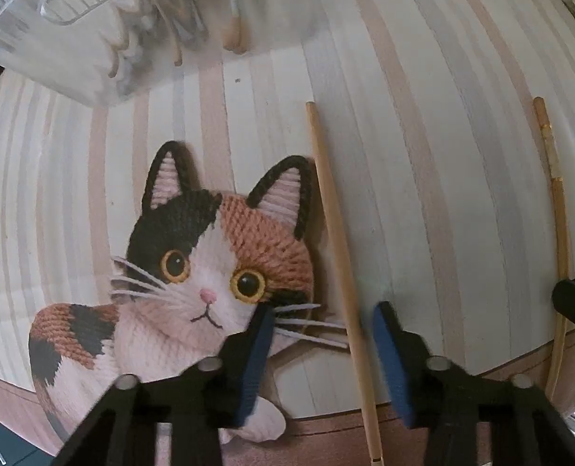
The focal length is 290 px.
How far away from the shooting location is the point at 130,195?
14.1 cm

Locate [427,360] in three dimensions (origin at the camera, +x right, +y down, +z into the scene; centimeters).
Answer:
(4.0, 3.8, 7.1)

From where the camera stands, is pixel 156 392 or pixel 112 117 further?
pixel 112 117

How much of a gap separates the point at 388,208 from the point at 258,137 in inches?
2.73

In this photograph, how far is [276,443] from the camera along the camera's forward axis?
0.124m

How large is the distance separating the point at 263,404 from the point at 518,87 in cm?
23.0

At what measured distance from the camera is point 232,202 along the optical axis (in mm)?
133

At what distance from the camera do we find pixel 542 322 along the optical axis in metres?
0.107

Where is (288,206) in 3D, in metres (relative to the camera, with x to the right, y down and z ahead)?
(0.001, -0.012, 0.129)

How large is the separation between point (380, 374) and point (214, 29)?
21.4 centimetres

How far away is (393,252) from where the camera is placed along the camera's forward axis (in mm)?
122

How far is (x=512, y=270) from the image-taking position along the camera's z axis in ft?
0.368

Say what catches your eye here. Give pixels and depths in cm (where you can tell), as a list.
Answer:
- clear ribbed utensil bin [98,8]
- plain wooden chopstick [336,238]: 12.4 cm

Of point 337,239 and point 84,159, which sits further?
point 84,159

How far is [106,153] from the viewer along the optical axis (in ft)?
0.476

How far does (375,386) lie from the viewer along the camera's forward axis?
12.0cm

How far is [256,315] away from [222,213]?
5.1 cm
